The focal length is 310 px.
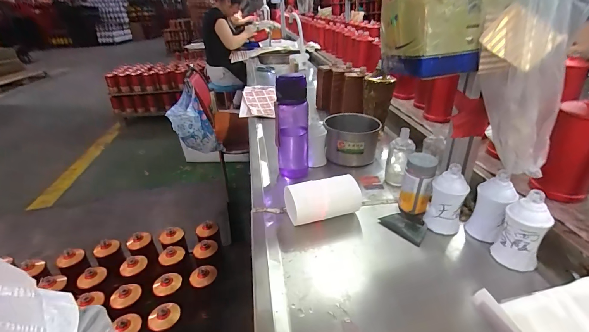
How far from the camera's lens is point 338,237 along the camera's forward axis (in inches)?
22.19

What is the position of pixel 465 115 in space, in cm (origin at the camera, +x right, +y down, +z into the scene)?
(28.9, -8.5, 52.1)

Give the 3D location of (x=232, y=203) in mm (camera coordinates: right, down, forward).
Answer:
(-414, 246, 2056)

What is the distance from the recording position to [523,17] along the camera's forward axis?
1.309 ft

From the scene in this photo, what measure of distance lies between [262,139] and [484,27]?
1115 millimetres

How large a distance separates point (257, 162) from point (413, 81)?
85.6 cm

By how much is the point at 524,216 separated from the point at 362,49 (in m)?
1.290

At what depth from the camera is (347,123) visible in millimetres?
828

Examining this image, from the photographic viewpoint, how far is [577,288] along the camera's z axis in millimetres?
351

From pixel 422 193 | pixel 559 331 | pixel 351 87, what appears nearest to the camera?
pixel 559 331

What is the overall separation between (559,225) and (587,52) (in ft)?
5.677

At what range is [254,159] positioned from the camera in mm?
1623

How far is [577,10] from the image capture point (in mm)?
375

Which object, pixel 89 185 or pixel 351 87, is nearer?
pixel 351 87

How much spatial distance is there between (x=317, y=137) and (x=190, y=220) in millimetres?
1072

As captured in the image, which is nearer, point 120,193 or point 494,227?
point 494,227

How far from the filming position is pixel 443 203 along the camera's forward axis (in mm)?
520

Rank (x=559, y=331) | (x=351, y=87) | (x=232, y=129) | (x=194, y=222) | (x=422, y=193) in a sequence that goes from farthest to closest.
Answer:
(x=232, y=129), (x=194, y=222), (x=351, y=87), (x=422, y=193), (x=559, y=331)

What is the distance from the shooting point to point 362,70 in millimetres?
1014

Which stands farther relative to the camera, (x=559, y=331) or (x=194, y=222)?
(x=194, y=222)

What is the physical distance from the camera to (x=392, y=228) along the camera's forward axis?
55.6 cm

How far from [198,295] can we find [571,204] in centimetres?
106.7

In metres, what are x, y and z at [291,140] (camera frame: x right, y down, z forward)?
(-0.006, -0.057, 0.683)
